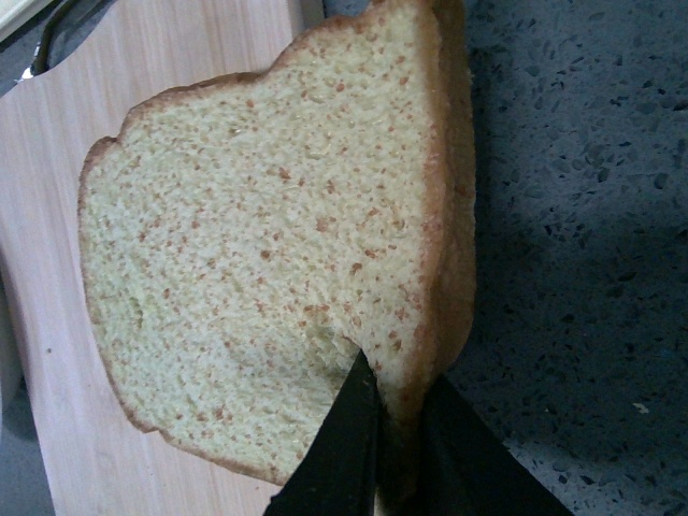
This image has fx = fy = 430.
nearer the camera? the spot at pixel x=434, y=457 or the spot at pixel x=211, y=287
The spot at pixel x=434, y=457.
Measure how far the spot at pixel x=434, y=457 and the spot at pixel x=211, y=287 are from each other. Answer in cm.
Roughly 7.4 centimetres.
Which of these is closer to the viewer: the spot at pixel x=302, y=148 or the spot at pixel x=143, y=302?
The spot at pixel x=302, y=148.
